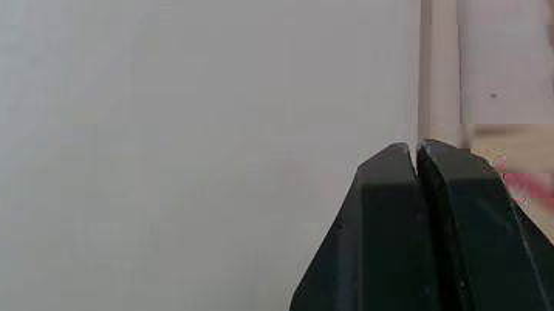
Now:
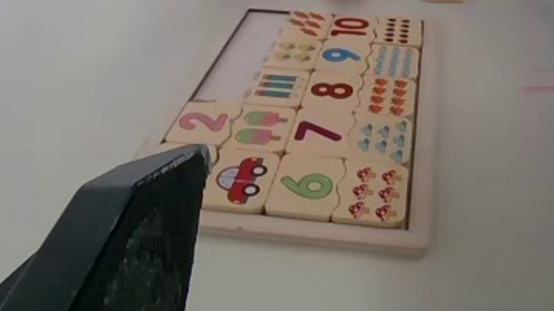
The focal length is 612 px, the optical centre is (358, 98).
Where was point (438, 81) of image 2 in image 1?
out of view
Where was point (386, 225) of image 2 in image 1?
out of view
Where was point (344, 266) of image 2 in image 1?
out of view
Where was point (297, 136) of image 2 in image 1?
out of view
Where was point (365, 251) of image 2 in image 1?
out of view
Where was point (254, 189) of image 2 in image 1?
out of view
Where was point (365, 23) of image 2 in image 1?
out of view
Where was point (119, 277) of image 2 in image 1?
on the gripper
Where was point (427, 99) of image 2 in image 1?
out of view
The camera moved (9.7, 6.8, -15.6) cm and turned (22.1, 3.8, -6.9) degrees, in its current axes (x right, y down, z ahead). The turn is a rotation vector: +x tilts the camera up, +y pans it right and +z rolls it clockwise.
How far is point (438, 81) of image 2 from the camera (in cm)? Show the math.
In image 1: out of view, so can't triangulate
Depth by eye ≈ 32.9 cm
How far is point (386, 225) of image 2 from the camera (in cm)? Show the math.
In image 1: out of view, so can't triangulate
Depth by eye ≈ 22.9 cm
